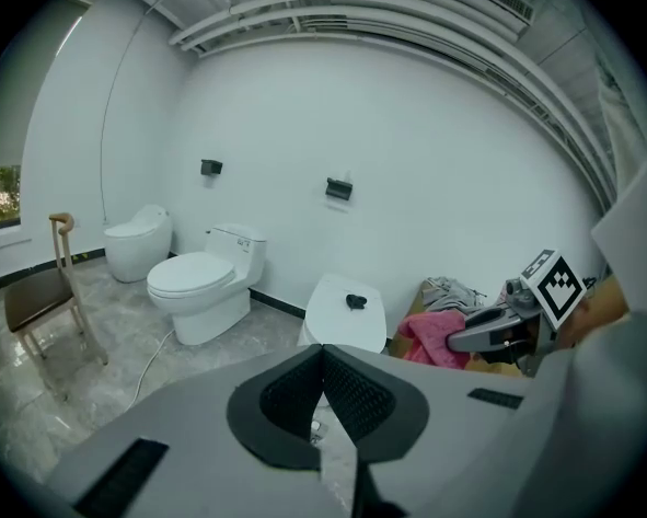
How far is it from the surface at (360, 227) over to the surface at (218, 229)? Reply in plain English.
=> The vector from the surface at (360, 227) to the surface at (218, 229) has a length of 972 mm.
How far back from the lens is the surface at (360, 227)? Reply in plain English.
=> In camera coordinates, the surface at (360, 227) has a depth of 1126 mm.
Camera distance of the surface at (201, 265)? Reply in plain English.
=> The picture puts the surface at (201, 265) at a depth of 777 mm.
So how far away from us is the surface at (218, 229) in this picture? Reply in plain English.
=> The surface at (218, 229) sits 999 mm from the camera.
